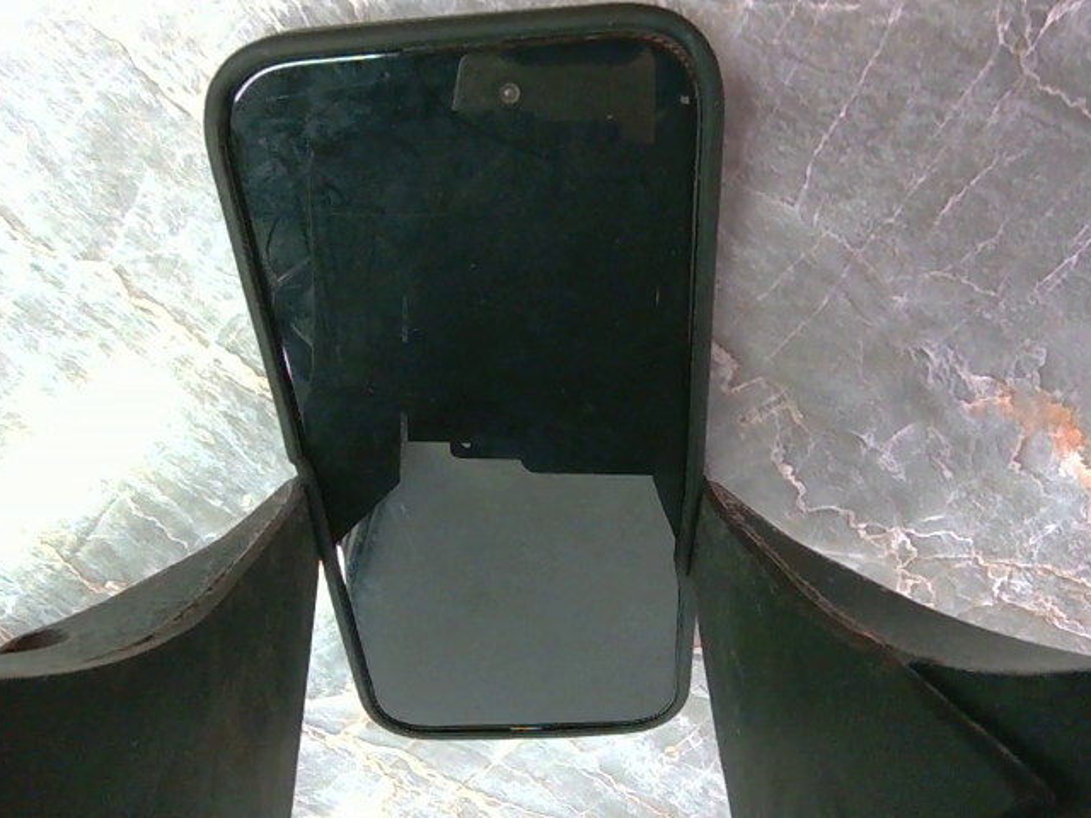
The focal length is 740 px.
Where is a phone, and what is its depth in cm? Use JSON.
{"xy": [466, 161], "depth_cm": 11.0}
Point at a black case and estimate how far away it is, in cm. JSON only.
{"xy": [329, 46], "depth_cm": 10.6}
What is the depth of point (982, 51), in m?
0.109
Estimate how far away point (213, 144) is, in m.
0.112
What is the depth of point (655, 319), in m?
0.122
